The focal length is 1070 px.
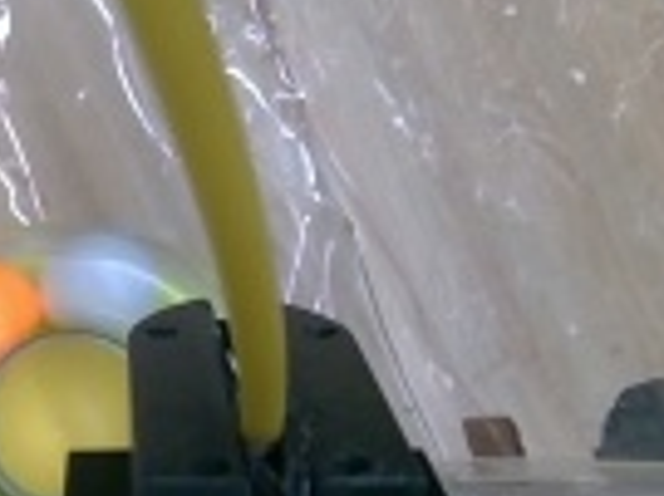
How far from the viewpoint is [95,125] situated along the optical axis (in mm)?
344

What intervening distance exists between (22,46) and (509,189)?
0.173 m

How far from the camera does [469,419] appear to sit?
36.9 cm

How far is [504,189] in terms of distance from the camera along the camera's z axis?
0.387m

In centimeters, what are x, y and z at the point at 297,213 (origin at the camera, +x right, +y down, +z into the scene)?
(-1.3, -1.1, 36.1)

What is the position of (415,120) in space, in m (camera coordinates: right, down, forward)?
(0.027, -0.043, 0.380)

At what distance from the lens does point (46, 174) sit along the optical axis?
336 millimetres

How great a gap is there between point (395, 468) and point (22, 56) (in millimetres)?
287

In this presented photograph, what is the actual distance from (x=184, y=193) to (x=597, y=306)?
15.0 centimetres

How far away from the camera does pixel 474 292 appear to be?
37.7 cm

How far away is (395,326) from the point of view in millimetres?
366

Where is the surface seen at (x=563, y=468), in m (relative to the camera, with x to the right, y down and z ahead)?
(0.076, 0.075, 0.374)

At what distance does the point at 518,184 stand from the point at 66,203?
6.19 inches

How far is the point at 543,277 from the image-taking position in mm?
387

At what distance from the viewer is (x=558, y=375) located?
0.383m

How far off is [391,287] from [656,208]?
105 mm

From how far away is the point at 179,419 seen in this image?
0.295 feet

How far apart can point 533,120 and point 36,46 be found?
6.86 inches
